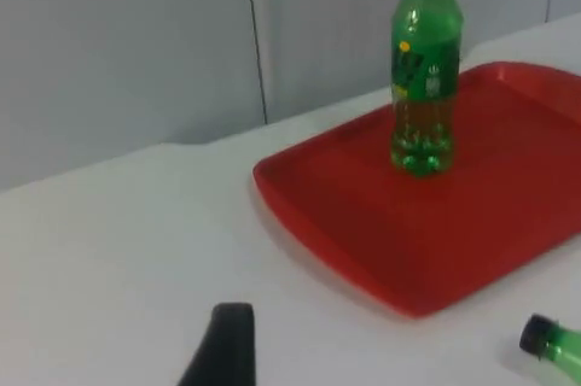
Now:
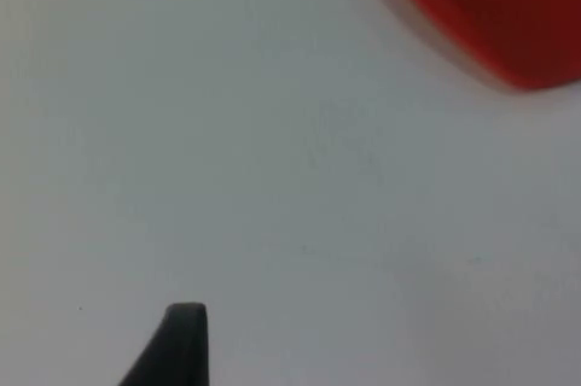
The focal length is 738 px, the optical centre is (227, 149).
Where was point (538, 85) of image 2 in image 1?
[427, 314]
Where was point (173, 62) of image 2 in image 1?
[100, 345]
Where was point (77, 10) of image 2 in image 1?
[5, 308]
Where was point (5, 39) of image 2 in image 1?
out of view
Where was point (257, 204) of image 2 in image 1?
out of view
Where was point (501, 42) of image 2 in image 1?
[389, 277]
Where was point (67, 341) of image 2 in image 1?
out of view
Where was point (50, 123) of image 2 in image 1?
out of view
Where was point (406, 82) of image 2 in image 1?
[314, 329]
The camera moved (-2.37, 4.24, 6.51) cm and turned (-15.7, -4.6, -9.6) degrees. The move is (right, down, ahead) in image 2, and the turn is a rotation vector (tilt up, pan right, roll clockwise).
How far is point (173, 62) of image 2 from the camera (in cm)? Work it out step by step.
Match in image 1: (100, 345)
Lens distortion: small
With the camera's turn undone = (100, 345) rotated by (15.7, 4.6, 9.6) degrees = (150, 120)
Parallax in y = 120 - 62 = 58 px
Pixels from centre = 120 - 149 = -29 px
Depth = (focal length * move down - pixels from centre * move ahead) / parallax = (738 * 4.24 - (-29) * 6.51) / 58 = (3129.12 - (-188.79)) / 58 = 3317.91 / 58 = 57.2 cm
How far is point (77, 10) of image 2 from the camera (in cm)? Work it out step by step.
Match in image 1: (5, 308)
Lens distortion: small
With the camera's turn undone = (5, 308) rotated by (15.7, 4.6, 9.6) degrees = (65, 70)
Parallax in y = 70 - 10 = 60 px
Pixels from centre = 70 - 149 = -79 px
Depth = (focal length * move down - pixels from centre * move ahead) / parallax = (738 * 4.24 - (-79) * 6.51) / 60 = (3129.12 - (-514.29)) / 60 = 3643.41 / 60 = 60.7 cm
